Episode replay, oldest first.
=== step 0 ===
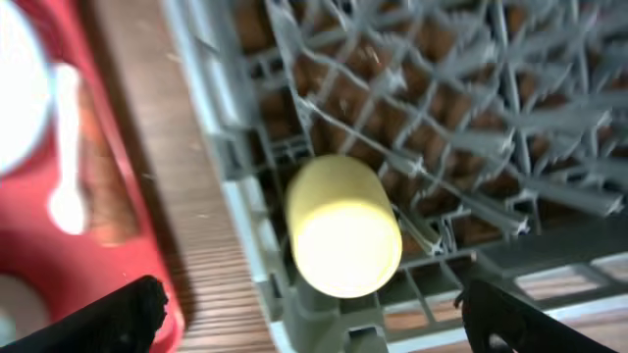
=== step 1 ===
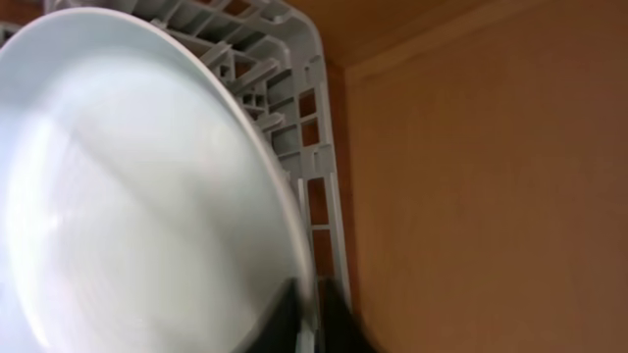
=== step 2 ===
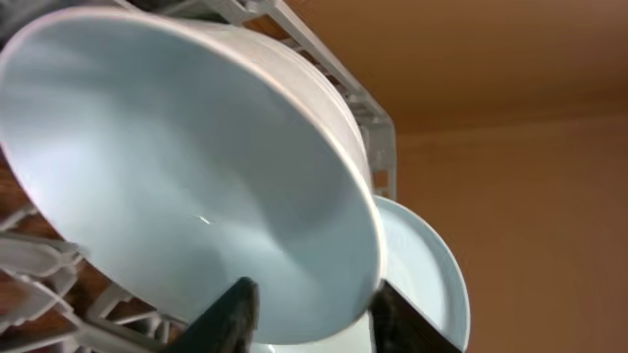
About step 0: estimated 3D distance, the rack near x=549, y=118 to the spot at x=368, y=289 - 21 cm.
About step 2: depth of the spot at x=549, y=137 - 55 cm.
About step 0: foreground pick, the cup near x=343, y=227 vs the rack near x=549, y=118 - The cup.
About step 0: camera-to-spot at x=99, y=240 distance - 27 cm.
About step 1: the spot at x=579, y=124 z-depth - 32 cm.
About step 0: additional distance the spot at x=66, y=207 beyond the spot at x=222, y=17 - 5 cm.
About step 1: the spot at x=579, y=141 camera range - 32 cm.
